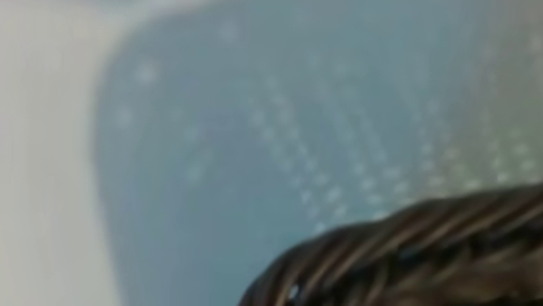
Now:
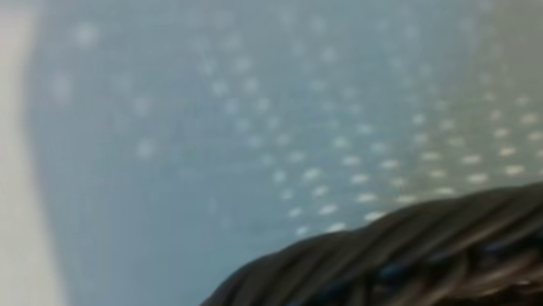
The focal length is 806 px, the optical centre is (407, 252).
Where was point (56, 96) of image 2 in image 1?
[119, 123]
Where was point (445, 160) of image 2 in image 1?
[449, 183]
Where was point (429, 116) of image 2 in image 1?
[436, 146]
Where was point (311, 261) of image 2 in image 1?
[346, 244]
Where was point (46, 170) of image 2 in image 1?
[107, 186]
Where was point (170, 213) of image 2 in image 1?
[212, 225]
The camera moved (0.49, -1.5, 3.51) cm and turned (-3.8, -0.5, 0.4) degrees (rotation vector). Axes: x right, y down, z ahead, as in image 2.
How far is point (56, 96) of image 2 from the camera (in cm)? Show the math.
Match in image 1: (119, 123)
Lens distortion: small
Without the rotation = (119, 123) rotated by (3.8, 0.5, -0.4) degrees = (122, 70)
Disparity in x = 122 - 56 = 66 px
Pixels from centre = 122 - 407 = -285 px
Depth = (focal length * move right - pixels from centre * move ahead) / disparity = (806 * 0.49 - (-285) * 3.51) / 66 = (394.94 - (-1000.35)) / 66 = 1395.29 / 66 = 21.1 cm
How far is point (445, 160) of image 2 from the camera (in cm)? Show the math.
Match in image 1: (449, 183)
Lens distortion: small
Without the rotation = (449, 183) rotated by (3.8, 0.5, -0.4) degrees = (456, 128)
Disparity in y = 128 - 160 = -32 px
Pixels from centre = 128 - 252 = -124 px
Depth = (focal length * move down - pixels from centre * move ahead) / disparity = (806 * (-1.5) - (-124) * 3.51) / (-32) = (-1209 - (-435.24)) / (-32) = -773.76 / (-32) = 24.2 cm
